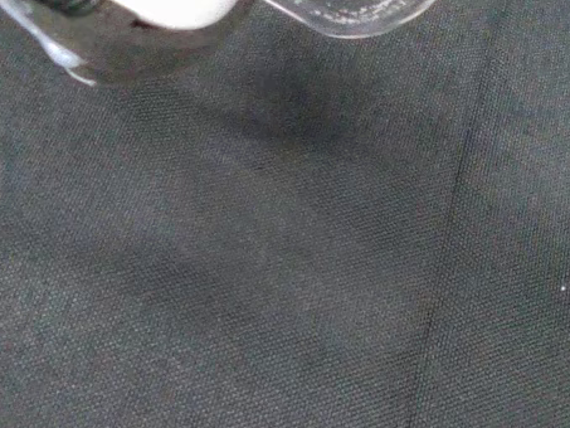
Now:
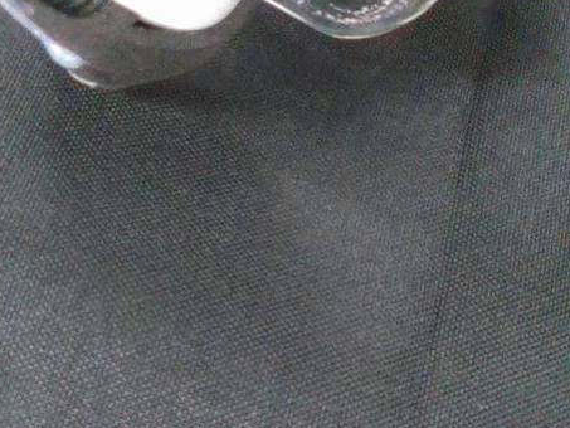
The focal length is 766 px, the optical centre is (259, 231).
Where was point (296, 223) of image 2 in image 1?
[317, 248]
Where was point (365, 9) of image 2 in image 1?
moved
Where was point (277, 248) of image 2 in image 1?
[302, 268]
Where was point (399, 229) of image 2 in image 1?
[400, 255]
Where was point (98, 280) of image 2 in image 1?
[161, 291]
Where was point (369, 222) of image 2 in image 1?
[376, 248]
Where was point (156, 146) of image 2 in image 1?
[206, 183]
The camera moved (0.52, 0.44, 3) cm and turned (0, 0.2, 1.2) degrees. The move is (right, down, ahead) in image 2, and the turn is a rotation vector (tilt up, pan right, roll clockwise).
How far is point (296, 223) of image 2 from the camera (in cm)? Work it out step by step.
In image 1: (317, 248)
Lens distortion: small
Without the rotation = (317, 248) rotated by (0, -0.2, -1.2) degrees = (315, 247)
Parallax in y = 247 - 223 = 24 px
Pixels from centre = 247 - 231 = 16 px
Depth = (focal length × move down - pixels from centre × move ahead) / parallax = (766 × 0.44 - 16 × 3) / 24 = (337.04 - 48) / 24 = 289.04 / 24 = 12.0 cm
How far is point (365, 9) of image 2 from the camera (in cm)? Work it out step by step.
In image 1: it moved, so can't triangulate
Depth by eye ≈ 13.2 cm
